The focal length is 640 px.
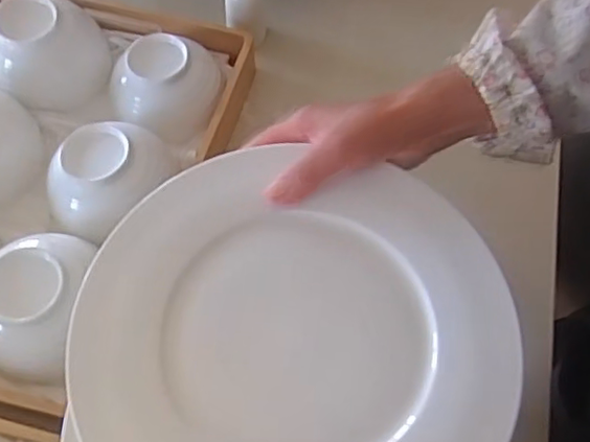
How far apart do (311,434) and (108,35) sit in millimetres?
523

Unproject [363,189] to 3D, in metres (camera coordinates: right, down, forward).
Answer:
(0.045, -0.020, 0.411)

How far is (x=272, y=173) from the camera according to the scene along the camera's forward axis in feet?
1.363

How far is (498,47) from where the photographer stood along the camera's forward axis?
15.13 inches

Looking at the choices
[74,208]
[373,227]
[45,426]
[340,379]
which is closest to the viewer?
[340,379]

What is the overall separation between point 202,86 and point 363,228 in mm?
300

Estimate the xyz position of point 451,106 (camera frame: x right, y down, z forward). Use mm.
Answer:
(99, -73, 401)

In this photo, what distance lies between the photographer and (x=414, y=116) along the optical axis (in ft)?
1.307

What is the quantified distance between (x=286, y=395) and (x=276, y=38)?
46.4 centimetres

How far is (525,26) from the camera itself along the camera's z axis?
0.389m

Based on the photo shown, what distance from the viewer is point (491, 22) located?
0.400 metres

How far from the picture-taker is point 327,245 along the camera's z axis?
40.2 centimetres

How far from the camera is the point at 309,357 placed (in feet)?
1.228

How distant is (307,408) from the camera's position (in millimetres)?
358

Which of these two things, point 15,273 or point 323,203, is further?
point 15,273

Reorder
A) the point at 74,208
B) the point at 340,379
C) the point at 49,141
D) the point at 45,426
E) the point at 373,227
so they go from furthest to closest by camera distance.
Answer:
1. the point at 49,141
2. the point at 74,208
3. the point at 45,426
4. the point at 373,227
5. the point at 340,379

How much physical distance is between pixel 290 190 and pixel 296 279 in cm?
5.5

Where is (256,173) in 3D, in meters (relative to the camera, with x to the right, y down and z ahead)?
(-0.024, -0.030, 0.416)

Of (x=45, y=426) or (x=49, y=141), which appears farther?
(x=49, y=141)

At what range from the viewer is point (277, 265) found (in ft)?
1.307

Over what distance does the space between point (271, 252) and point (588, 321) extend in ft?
1.016

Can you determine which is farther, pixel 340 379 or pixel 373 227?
pixel 373 227

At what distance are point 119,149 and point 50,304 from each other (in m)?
0.146
